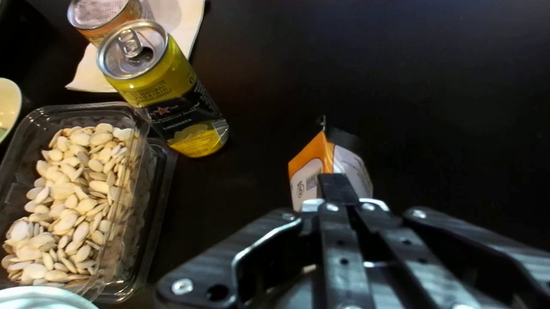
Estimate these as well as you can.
Which is nearer to the camera, would you say: the yellow can at pixel [172, 92] or the packet at pixel [352, 165]? -> the packet
The yellow can at pixel [172, 92] width? Report lengths in centimetres. -> 5.5 centimetres
How long is the yellow can at pixel [172, 92] at its longest point? Report lengths in centimetres. -> 14.7 centimetres
